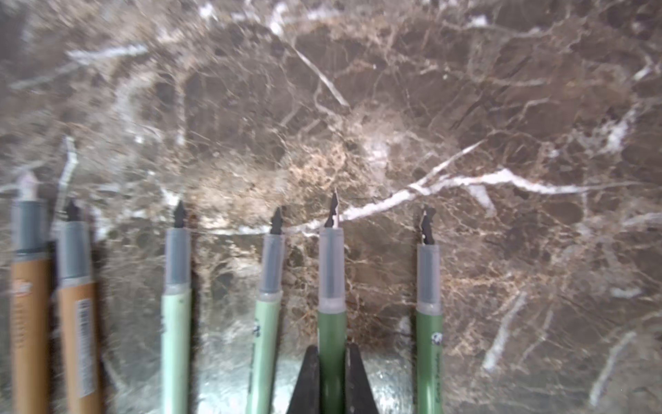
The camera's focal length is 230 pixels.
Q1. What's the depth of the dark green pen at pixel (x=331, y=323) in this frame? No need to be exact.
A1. Close to 0.08 meters.

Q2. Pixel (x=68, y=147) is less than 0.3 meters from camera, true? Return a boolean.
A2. true

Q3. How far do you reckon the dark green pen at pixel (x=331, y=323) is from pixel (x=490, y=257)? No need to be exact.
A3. About 0.09 meters apart.

